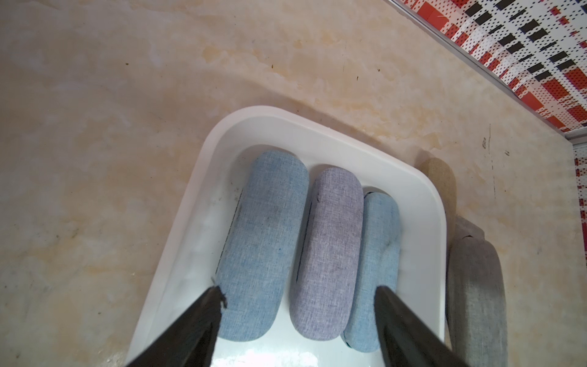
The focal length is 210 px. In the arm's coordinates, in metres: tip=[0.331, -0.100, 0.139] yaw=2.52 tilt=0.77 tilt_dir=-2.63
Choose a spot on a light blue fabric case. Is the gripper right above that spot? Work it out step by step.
Light blue fabric case: pixel (257, 255)
Going straight down, the gripper lands at: (256, 267)
Gap right in the picture ~ 0.001 m
Gap up in the picture ~ 0.009 m
Picture right, in the arm's axes = (cos(yaw), sin(yaw)) = (cos(2.52), sin(2.52)) = (-0.813, 0.582)
Picture up, in the arm's axes = (-sin(yaw), cos(yaw)) = (-0.582, -0.813)
Move = gap right * picture right + gap up * picture up = 0.001 * (-0.813, 0.582) + 0.009 * (-0.582, -0.813) = (-0.006, -0.007) m
Target = tip + move = (0.331, -0.100) + (-0.006, -0.007) = (0.325, -0.107) m
Distance to move = sqrt((-0.006)**2 + (-0.007)**2) = 0.009 m
Lined up (within 0.02 m)? 0.009 < 0.02, so yes
